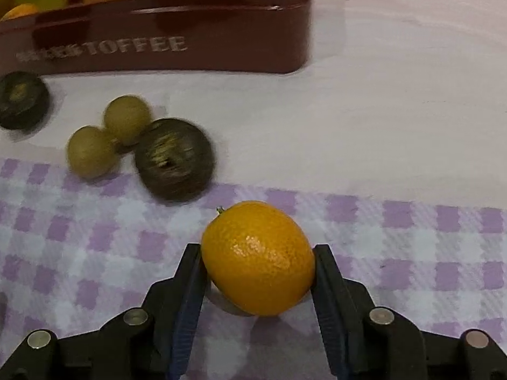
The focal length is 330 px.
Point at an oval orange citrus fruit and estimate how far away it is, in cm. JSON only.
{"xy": [258, 259], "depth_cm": 9.7}
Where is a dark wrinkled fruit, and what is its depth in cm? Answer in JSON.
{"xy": [176, 167], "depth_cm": 12.9}
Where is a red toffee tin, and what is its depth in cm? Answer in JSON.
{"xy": [152, 46], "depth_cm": 15.8}
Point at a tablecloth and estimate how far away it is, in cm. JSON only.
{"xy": [474, 288], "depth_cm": 11.7}
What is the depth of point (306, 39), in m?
0.159
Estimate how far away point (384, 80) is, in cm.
16.5
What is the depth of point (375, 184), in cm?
14.1
